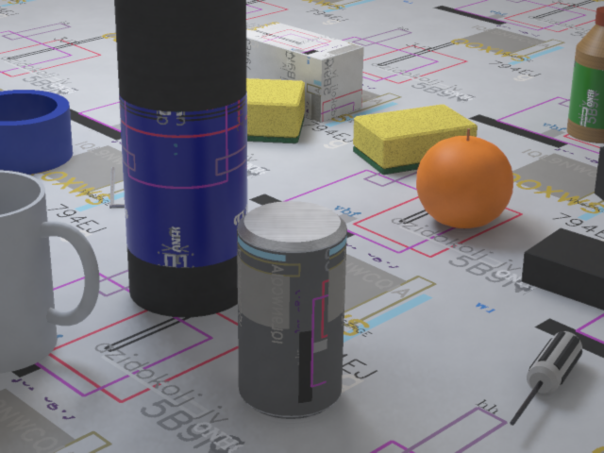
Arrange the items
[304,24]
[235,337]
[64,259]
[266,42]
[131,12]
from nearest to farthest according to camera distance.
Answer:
[131,12] → [235,337] → [64,259] → [266,42] → [304,24]

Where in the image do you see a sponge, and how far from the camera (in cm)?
(406, 136), 111.1 cm

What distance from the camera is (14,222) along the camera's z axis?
0.769 m

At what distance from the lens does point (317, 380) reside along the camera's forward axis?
75.2 cm

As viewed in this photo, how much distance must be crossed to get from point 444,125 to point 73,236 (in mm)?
455

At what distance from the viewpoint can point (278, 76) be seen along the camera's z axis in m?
1.259

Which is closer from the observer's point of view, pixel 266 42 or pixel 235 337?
pixel 235 337

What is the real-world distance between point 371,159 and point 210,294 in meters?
0.313

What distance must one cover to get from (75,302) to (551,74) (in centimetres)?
70.7

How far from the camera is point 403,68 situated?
4.603 feet

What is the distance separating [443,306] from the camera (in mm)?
897

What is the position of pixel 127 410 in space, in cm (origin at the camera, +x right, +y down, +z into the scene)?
(-10.9, 11.5, 77.0)

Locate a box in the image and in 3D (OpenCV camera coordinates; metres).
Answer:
(310, 65), at (0.008, -0.160, 1.223)

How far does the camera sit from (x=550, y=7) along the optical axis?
1.653 metres

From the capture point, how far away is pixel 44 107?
45.75 inches

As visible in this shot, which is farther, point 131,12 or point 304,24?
point 304,24

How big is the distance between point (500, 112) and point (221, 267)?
50.4 centimetres

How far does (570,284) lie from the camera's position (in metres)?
0.904

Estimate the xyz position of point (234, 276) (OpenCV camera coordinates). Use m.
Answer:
(-0.048, 0.036, 0.883)
